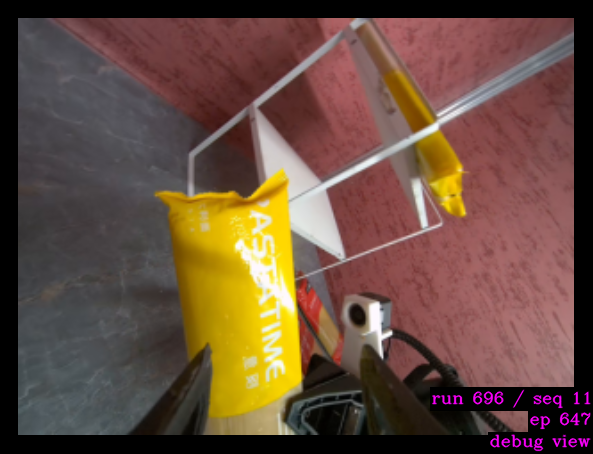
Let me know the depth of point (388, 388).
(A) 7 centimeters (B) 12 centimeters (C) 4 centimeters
A
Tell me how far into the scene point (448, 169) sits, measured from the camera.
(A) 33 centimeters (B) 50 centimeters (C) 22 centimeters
C
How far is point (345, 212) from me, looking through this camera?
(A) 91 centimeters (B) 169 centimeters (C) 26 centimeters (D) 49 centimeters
A
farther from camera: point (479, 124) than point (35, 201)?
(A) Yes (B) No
A
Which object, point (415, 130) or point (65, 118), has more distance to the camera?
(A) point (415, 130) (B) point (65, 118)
B
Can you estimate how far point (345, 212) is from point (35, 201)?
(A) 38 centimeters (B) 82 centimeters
B
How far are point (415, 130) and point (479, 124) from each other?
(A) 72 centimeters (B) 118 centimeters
A
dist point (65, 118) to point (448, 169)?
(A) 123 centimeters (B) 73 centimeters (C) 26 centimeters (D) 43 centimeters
D
